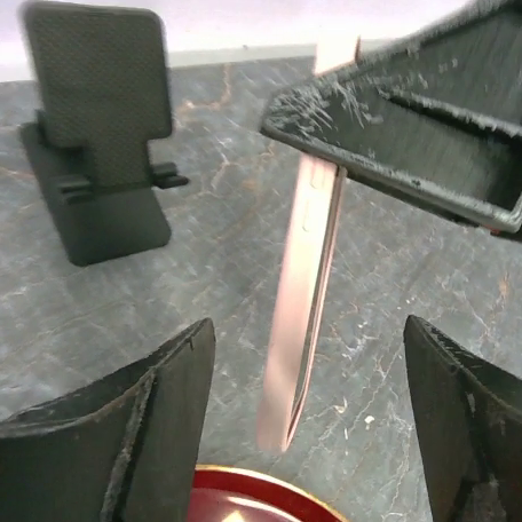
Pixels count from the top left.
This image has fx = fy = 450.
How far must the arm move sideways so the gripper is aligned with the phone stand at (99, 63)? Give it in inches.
4.4 in left
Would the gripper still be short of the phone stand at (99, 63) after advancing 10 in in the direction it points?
no
